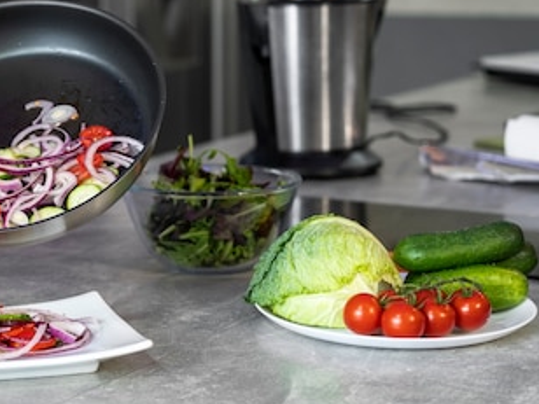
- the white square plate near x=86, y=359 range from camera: 2.0 meters
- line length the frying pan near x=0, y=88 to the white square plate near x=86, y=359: 0.4 meters
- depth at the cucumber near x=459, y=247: 2.2 meters
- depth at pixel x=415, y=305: 2.1 meters
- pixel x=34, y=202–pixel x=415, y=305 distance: 0.4 meters
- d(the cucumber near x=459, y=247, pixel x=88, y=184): 0.4 meters
